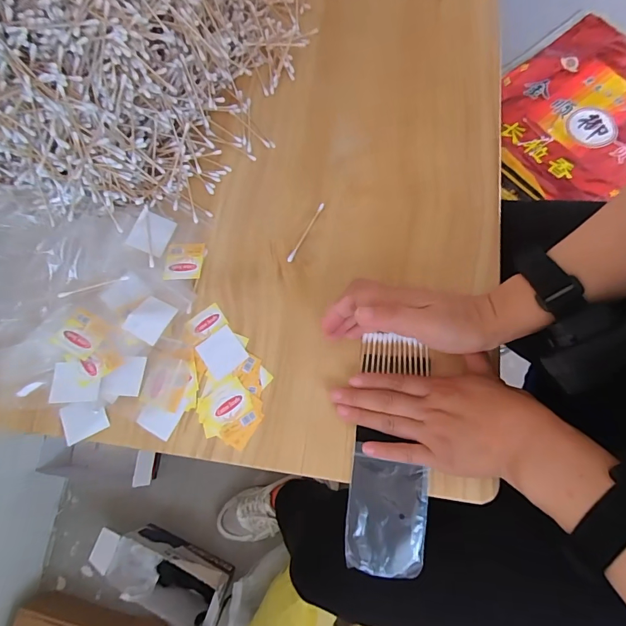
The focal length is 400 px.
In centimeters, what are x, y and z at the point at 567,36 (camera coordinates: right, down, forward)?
(66.7, -72.5, 104.1)

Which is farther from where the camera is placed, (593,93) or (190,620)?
(593,93)

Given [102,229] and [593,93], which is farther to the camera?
[593,93]

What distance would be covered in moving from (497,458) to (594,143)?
1.003m

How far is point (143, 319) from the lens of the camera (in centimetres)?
39.7

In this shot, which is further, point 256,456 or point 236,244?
point 236,244

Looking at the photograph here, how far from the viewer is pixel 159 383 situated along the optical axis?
0.387 meters

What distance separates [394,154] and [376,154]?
0.060ft

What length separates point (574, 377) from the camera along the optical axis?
0.894ft

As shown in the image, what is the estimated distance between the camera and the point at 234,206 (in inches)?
17.20

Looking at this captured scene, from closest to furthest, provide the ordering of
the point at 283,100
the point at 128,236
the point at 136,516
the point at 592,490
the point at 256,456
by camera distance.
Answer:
1. the point at 592,490
2. the point at 256,456
3. the point at 128,236
4. the point at 283,100
5. the point at 136,516

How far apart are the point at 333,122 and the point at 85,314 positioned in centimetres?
33.8

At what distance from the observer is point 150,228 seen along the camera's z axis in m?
0.429

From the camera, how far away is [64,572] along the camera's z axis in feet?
2.885

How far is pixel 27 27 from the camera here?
0.335 m

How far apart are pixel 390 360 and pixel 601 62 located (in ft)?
3.750

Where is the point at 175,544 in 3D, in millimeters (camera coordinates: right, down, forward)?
(-281, 473, 810)

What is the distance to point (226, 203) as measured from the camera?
0.440 m

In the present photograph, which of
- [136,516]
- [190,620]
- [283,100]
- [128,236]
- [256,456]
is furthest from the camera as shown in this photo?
[136,516]

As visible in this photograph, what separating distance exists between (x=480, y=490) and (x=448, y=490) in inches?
1.00

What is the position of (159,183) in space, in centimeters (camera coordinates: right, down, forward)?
(-17.2, -14.5, 44.4)

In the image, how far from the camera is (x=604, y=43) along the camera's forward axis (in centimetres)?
102.0

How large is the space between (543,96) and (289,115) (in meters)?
0.872
